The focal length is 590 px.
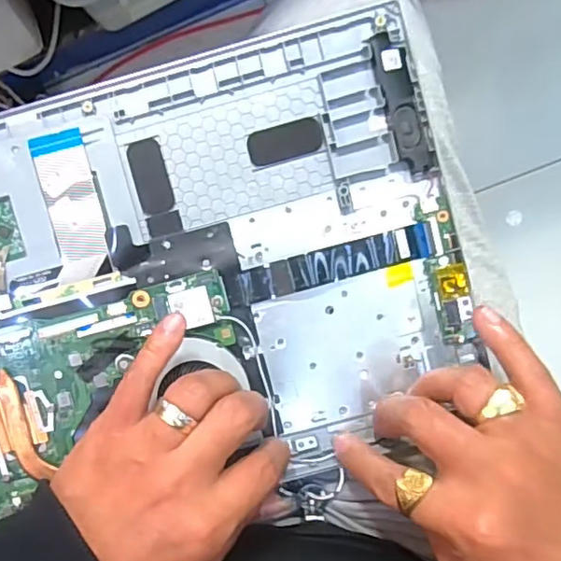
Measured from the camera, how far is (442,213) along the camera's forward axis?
0.342 metres

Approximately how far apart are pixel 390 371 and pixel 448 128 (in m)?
0.152

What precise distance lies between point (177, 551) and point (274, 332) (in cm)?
13.1

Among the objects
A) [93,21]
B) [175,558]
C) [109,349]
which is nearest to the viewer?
[175,558]

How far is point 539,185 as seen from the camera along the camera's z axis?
1.121 meters

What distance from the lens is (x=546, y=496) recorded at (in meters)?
0.267

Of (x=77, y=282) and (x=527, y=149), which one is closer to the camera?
(x=77, y=282)

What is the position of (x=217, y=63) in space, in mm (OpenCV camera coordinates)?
(-37, -116, 330)

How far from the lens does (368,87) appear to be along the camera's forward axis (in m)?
0.341

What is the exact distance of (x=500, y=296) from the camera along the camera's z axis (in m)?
0.385

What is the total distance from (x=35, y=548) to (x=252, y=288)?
173 millimetres

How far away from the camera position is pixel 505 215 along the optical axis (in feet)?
3.774

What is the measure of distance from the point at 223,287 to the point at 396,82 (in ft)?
0.466

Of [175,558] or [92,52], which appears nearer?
[175,558]

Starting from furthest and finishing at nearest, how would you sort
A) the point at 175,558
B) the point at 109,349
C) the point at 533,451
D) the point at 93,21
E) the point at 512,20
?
the point at 512,20 → the point at 93,21 → the point at 109,349 → the point at 533,451 → the point at 175,558

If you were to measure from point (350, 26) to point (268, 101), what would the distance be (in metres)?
0.058

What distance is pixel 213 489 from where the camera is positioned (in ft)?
0.854

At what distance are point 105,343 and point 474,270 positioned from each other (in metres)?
0.225

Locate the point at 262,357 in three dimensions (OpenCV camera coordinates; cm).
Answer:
(-1.2, 4.4, 33.1)

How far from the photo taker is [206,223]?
1.081ft

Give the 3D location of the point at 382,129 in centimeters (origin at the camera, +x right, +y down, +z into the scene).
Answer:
(5.2, -8.1, 34.4)

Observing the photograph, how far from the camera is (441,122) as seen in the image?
0.374 m

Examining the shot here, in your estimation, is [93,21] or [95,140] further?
[93,21]
